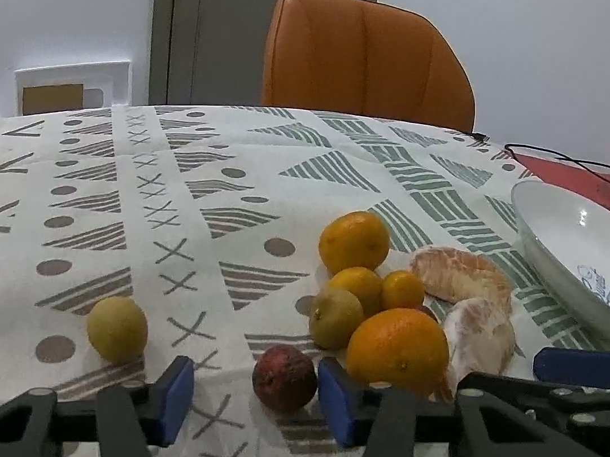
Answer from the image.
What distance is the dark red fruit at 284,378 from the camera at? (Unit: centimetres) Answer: 15.1 centimetres
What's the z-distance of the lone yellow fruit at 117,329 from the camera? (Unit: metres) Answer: 0.159 metres
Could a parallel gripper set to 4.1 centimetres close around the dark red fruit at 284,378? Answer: yes
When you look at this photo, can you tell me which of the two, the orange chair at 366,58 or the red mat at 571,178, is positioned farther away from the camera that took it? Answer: the orange chair
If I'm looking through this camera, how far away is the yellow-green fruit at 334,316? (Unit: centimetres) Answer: 18.0 centimetres
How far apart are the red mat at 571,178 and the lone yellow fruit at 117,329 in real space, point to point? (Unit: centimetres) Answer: 66.4 centimetres
